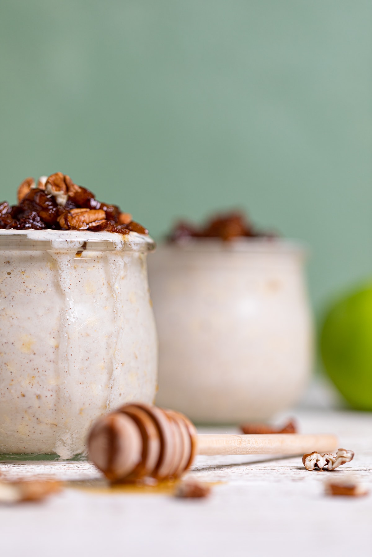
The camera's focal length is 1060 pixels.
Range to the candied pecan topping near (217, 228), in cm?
It's 52.8 cm away.
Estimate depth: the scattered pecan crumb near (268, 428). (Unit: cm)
It's 45.6 cm away.
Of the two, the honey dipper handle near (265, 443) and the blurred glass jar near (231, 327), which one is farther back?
That's the blurred glass jar.
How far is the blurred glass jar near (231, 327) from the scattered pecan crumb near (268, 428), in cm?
I'd say 7.6 cm.
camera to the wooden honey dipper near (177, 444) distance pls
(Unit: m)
I'd say 0.349 m.
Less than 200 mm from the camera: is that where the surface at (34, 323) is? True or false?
False.
